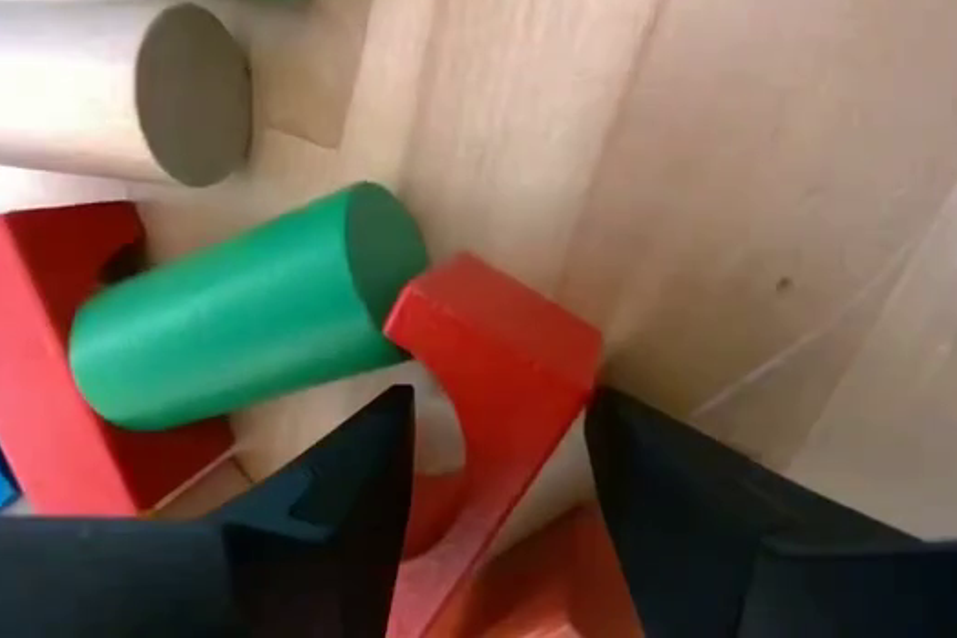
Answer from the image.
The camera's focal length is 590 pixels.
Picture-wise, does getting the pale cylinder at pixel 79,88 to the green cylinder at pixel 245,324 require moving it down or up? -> down
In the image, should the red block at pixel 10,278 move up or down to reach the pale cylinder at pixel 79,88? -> up
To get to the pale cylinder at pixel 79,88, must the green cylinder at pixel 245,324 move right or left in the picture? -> left
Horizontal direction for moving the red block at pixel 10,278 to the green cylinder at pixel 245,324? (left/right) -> right
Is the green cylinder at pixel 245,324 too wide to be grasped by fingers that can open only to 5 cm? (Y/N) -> N.
